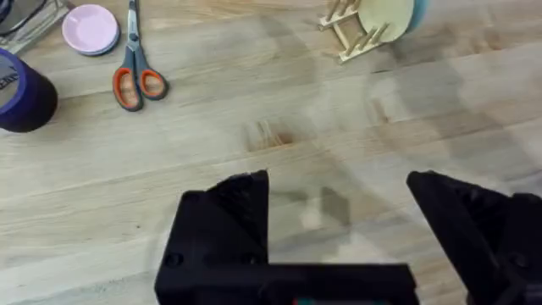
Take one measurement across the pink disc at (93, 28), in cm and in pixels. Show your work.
Real size ≈ 8.1 cm
Edge pixels: (62, 28), (117, 28)
Size in pixels = 117 − 62 = 55 px
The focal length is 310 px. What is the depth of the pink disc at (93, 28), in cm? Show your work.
Depth = focal length × real size / size in pixels = 310 × 8.1 / 55 = 45.7 cm
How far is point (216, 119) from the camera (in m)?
0.482
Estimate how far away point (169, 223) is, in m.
0.449
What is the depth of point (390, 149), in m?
0.499
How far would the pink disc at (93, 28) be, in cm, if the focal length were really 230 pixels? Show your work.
Depth = focal length × real size / size in pixels = 230 × 8.1 / 55 = 33.9 cm
